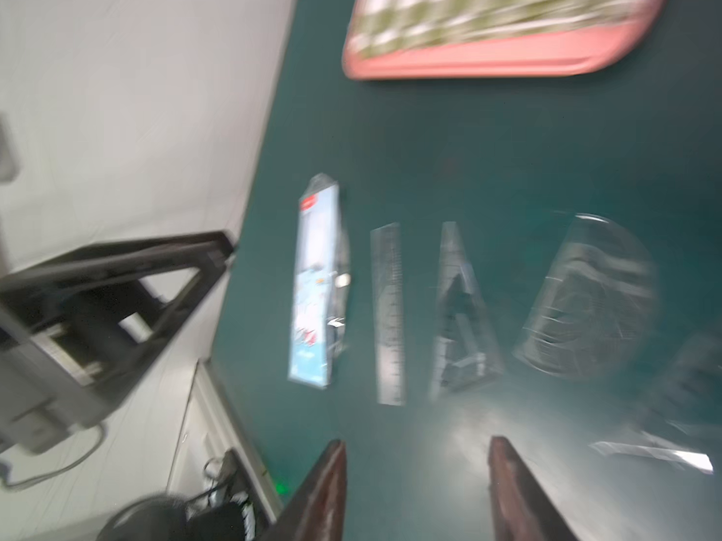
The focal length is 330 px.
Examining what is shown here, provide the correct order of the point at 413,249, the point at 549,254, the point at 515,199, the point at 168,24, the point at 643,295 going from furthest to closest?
the point at 168,24 → the point at 413,249 → the point at 515,199 → the point at 549,254 → the point at 643,295

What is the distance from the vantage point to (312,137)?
1.540 feet

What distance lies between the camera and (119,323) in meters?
0.160

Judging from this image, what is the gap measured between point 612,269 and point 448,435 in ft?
0.539

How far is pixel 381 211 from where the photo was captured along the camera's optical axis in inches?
13.54

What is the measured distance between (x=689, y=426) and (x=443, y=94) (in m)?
0.289

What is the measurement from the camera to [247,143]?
0.596 m

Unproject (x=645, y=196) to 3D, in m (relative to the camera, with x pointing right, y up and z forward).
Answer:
(0.166, 0.041, 0.169)

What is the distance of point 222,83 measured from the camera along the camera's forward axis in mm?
552

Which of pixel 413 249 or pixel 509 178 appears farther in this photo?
pixel 413 249

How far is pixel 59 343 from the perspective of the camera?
0.153 meters

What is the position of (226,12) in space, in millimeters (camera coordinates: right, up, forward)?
(-193, 355, 523)

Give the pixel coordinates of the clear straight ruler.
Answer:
(389, 311)

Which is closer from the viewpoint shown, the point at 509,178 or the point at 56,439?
the point at 56,439

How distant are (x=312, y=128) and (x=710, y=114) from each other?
0.421m

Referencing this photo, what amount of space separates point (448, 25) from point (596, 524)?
0.368m

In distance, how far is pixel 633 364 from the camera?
16.5 centimetres

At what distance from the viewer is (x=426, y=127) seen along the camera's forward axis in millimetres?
308
